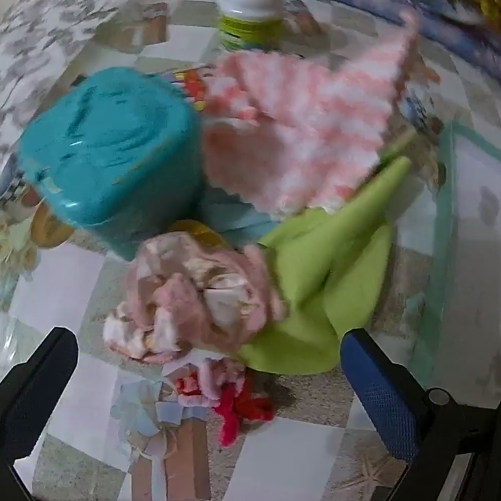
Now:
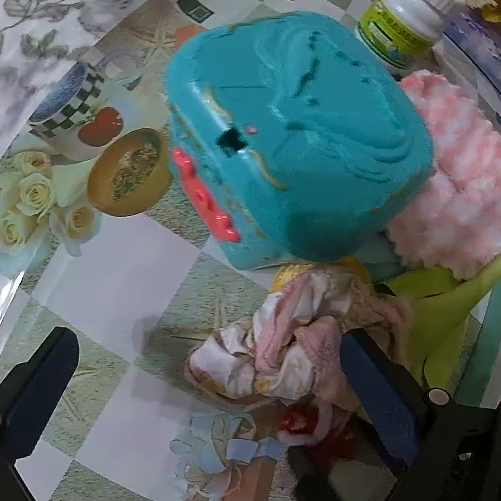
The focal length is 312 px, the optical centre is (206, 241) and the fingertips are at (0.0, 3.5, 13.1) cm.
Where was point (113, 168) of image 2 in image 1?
[44, 218]
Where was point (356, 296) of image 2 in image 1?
[189, 252]
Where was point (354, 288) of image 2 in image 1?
[186, 246]
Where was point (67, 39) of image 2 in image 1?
[7, 138]
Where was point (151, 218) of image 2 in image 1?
[71, 243]
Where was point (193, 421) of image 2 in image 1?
[123, 388]
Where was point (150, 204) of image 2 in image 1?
[69, 234]
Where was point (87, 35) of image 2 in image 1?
[19, 131]
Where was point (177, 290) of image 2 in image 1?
[93, 288]
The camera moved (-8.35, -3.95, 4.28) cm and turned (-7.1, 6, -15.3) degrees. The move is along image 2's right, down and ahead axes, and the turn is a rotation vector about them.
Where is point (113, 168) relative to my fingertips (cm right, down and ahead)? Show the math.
Same point in image 1: (44, 218)
Lens distortion: too large to triangulate
Depth by eye ≈ 15.1 cm
Right of the camera ≈ -4.8 cm
Down from the camera ≈ -3.7 cm
From the fingertips = (right, down, depth) − fingertips = (-4.8, -3.7, 15.1) − (0.0, 3.5, 13.1) = (-4.8, -7.2, 2.0) cm
Between the fingers? no
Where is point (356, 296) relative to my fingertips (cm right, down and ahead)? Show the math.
Same point in image 1: (189, 252)
Lens distortion: too large to triangulate
Depth by eye ≈ 11.8 cm
Right of the camera ≈ 6.3 cm
Down from the camera ≈ 2.3 cm
From the fingertips = (right, down, depth) − fingertips = (6.3, 2.3, 11.8) − (0.0, 3.5, 13.1) = (6.3, -1.2, -1.3) cm
Between the fingers? no
